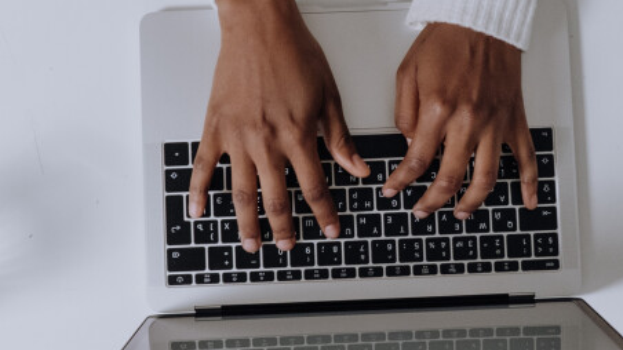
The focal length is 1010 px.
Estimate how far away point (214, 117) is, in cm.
69.0
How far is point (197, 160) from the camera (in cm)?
68.7
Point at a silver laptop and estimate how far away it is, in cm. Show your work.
Location: (379, 237)
Endpoints: (148, 212), (578, 250)
Apparent span = sqrt((578 - 148)**2 + (250 - 212)**2) = 432 px
Physical span ~ 29.5 cm
Distance = focal length * physical span / apparent span = 1010 * 29.5 / 432 = 69.0 cm
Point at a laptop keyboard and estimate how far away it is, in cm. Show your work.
Location: (361, 225)
Endpoints: (166, 230), (557, 219)
Apparent span = sqrt((557 - 166)**2 + (230 - 219)**2) = 391 px
Physical span ~ 26.9 cm
Distance = focal length * physical span / apparent span = 1010 * 26.9 / 391 = 69.5 cm
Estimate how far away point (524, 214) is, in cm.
70.1
